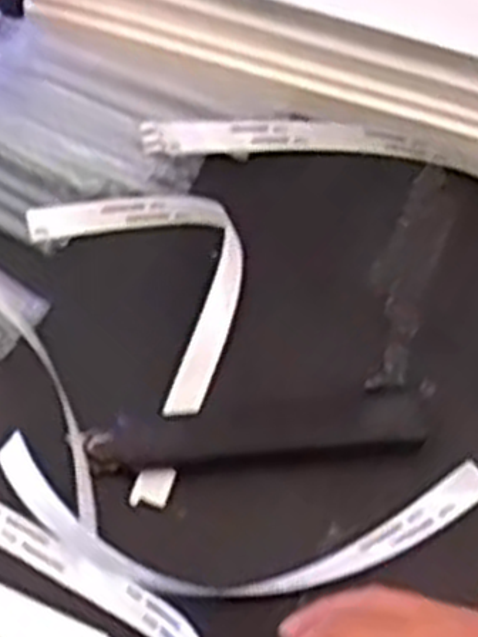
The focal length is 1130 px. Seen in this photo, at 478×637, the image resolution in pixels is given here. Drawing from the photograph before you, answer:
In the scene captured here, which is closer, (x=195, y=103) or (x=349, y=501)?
(x=349, y=501)

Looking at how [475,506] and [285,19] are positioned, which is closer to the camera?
[475,506]

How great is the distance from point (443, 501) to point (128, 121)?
0.786ft

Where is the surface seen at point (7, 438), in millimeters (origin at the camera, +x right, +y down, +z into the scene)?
(-105, 55, 510)

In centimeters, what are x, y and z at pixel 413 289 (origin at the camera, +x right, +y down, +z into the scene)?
(8.5, -1.5, 57.5)

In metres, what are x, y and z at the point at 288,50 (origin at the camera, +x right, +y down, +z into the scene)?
(0.025, -0.138, 0.582)

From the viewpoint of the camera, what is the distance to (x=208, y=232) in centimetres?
57.1

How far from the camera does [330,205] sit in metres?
0.590

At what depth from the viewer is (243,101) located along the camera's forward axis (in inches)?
23.34

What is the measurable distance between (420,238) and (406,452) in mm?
122

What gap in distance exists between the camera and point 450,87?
58.3 cm

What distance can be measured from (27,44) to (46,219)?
106 mm

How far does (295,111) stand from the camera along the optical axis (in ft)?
1.954

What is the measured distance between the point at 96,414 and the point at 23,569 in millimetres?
77

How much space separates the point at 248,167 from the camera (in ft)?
1.903

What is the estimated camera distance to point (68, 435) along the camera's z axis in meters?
0.512

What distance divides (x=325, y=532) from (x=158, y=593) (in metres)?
0.083

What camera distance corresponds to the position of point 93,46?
0.589 metres

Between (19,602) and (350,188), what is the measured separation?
0.899 ft

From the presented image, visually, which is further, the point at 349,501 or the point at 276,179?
the point at 276,179

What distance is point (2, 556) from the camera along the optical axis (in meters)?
0.495
